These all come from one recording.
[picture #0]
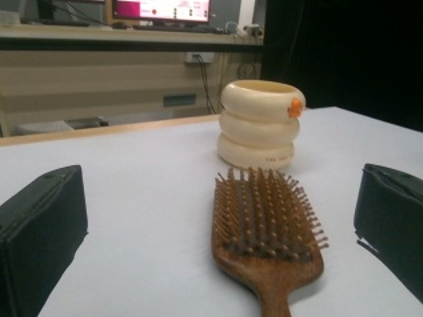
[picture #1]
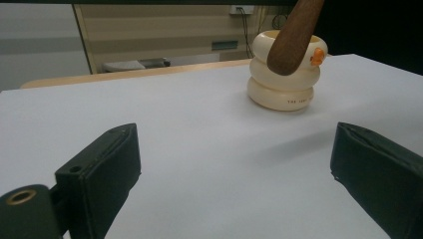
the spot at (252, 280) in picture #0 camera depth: 18.7 centimeters
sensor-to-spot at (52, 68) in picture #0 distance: 123.6 centimeters
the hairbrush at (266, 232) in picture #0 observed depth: 21.8 centimeters
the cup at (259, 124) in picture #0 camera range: 34.0 centimeters
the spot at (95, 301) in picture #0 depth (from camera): 17.5 centimeters
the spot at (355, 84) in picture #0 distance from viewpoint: 103.7 centimeters
